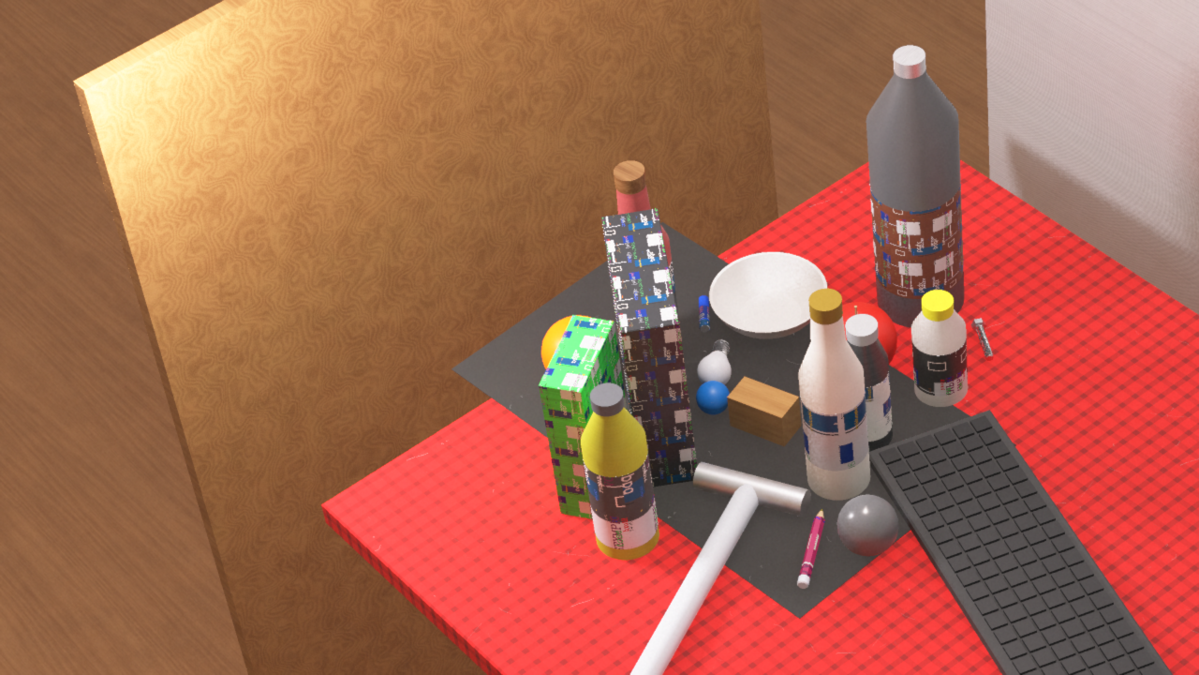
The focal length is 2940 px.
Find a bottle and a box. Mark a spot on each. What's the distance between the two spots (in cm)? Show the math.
Bottle: at (618, 477), depth ~ 268.2 cm
Box: at (651, 342), depth ~ 269.2 cm
Difference across the image ~ 12.7 cm
Depth difference = 269.2 - 268.2 = 1.0 cm
Total distance = sqrt(difference across the image**2 + depth difference**2) = sqrt(12.7**2 + 1.0**2) = 12.7 cm
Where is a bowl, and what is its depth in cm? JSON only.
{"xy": [765, 294], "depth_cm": 299.5}
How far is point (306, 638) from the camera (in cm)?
337.2
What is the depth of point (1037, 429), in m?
2.822
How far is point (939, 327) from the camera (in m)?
2.798
